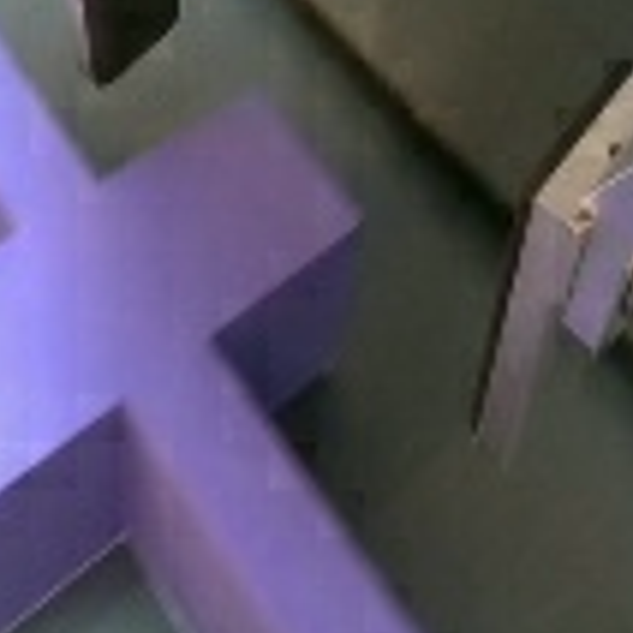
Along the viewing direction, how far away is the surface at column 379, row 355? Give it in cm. Its depth is about 18.5 centimetres.
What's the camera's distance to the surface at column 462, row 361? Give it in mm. Around 187 millimetres.
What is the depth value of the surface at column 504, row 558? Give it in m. It's roughly 0.166 metres from the lens.
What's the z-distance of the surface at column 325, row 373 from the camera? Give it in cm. Roughly 18.0 centimetres from the viewpoint.
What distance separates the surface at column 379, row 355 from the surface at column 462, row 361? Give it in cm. Somewhere around 1.7 centimetres.
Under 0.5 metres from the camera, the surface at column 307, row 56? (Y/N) Y.
